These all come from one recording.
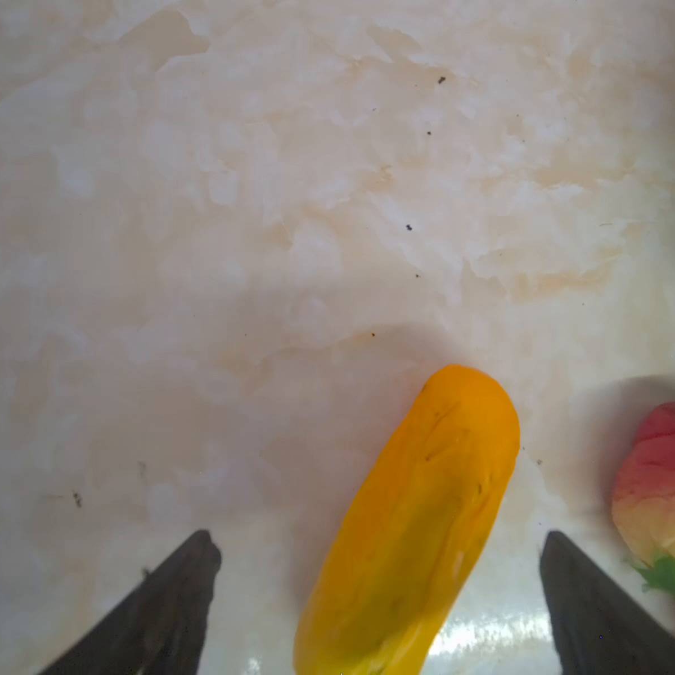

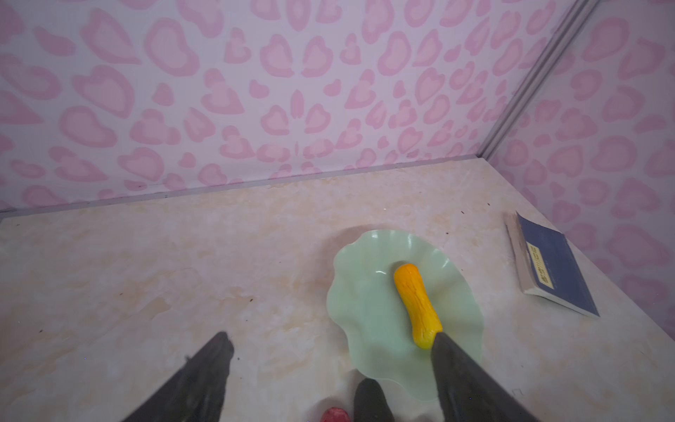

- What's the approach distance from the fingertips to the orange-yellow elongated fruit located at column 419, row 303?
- About 0.195 m.
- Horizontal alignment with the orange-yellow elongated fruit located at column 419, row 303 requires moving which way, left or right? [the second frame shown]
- Going by the photo, right.
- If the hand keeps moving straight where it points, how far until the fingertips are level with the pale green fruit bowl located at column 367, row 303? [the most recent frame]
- 0.222 m.
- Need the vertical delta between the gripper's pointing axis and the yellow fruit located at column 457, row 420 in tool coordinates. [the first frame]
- Shift 0.006 m up to line up.
